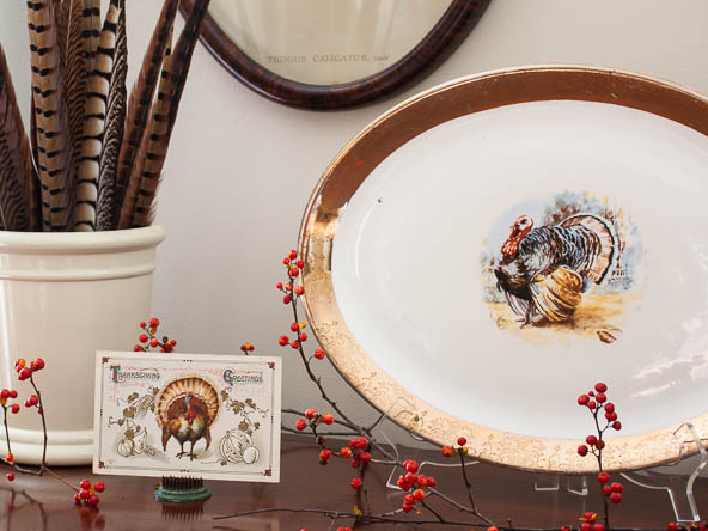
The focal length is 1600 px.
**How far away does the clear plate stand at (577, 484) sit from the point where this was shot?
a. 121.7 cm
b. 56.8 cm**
a

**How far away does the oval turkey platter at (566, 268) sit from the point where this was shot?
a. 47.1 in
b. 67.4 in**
a

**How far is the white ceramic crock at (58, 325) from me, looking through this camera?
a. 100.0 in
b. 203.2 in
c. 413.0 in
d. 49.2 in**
d

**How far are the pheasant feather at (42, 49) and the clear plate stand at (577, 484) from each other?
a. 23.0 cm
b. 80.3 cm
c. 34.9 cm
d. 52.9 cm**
d

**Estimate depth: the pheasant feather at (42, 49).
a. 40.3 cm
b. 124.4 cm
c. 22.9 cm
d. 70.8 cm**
b

